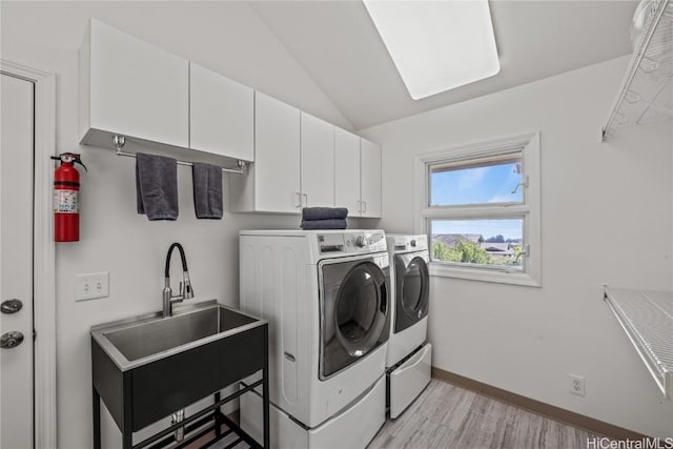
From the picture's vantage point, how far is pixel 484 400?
7.47 feet

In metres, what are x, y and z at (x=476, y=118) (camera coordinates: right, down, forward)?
(1.16, -0.88, 2.38)

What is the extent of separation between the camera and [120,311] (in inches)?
61.7

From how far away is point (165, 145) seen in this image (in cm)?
147

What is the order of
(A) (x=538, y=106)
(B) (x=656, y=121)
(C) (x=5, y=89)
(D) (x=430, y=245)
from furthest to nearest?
(D) (x=430, y=245)
(A) (x=538, y=106)
(B) (x=656, y=121)
(C) (x=5, y=89)

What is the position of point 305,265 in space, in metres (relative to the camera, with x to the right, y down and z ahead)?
(-0.16, 0.21, 1.47)

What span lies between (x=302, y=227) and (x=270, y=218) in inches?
22.3

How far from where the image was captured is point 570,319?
1.99 m

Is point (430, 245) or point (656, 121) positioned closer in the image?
point (656, 121)

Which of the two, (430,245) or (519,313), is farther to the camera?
(430,245)

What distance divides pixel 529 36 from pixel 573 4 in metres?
0.24

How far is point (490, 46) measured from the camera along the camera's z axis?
200cm

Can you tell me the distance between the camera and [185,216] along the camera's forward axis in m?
1.82

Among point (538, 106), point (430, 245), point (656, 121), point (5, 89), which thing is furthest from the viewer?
point (430, 245)

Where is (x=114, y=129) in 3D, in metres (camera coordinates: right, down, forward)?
(-0.97, -0.41, 1.26)

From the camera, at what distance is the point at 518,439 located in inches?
73.5

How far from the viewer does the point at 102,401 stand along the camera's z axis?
1402 mm

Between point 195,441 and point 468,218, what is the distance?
256 cm

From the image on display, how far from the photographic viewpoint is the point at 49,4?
1.37 m

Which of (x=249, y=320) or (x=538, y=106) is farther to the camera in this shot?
(x=538, y=106)

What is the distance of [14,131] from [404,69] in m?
2.40

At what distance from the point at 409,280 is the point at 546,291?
0.96 m

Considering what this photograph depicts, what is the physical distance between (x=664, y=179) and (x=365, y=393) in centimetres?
219
